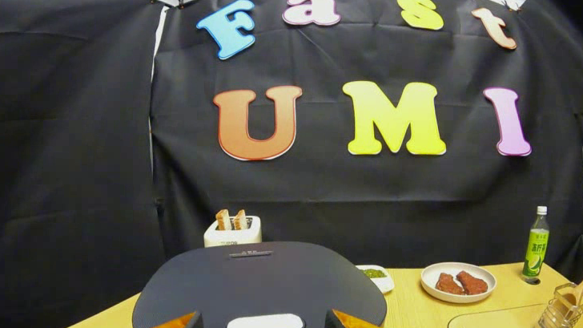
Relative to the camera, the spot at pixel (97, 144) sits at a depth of 66.5cm.
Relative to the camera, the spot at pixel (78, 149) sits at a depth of 60.5cm.
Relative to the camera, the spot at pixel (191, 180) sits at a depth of 81.1cm.
